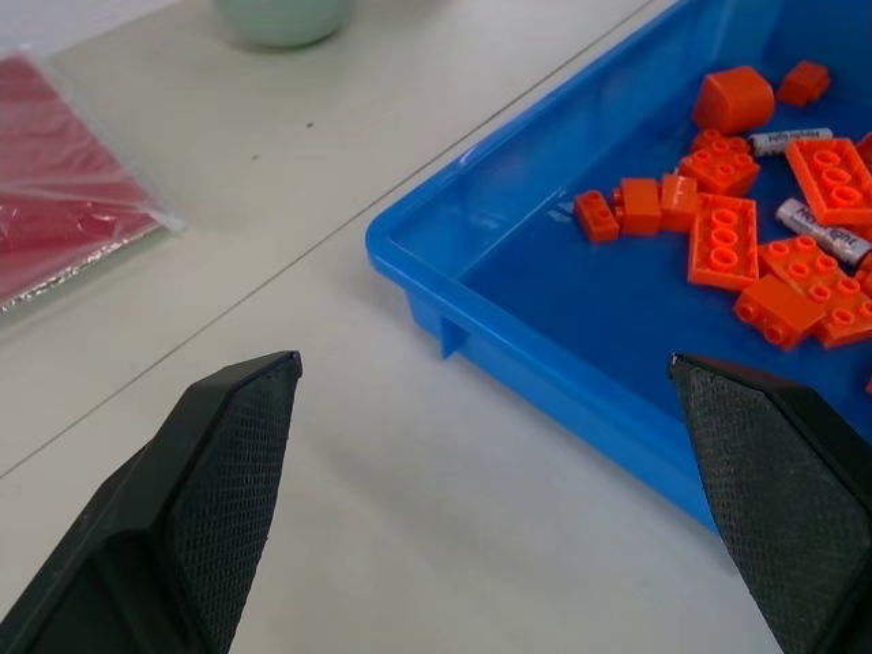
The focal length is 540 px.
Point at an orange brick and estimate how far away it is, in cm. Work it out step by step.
Location: (594, 217)
Endpoints: (583, 193), (607, 241)
Apparent size = √((607 − 583)² + (241 − 193)²) = 54 px
True size ≈ 2.9 cm
Distance = focal length × true size / apparent size = 540 × 2.9 / 54 = 29.0 cm
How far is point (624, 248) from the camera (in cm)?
27.5
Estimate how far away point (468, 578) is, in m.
0.191
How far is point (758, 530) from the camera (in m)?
0.075
